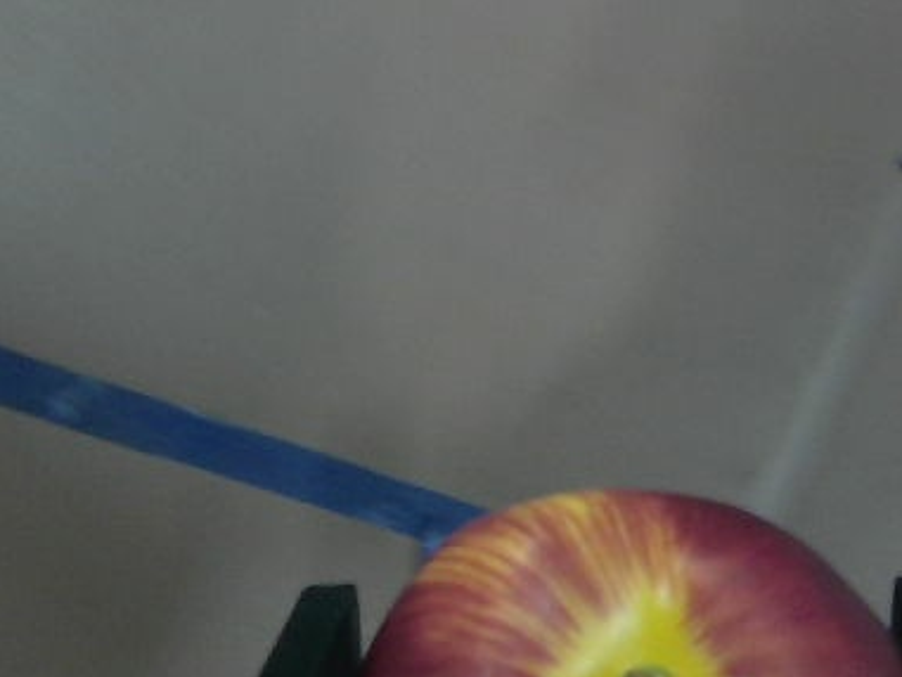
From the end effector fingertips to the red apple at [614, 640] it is 1.1 in.
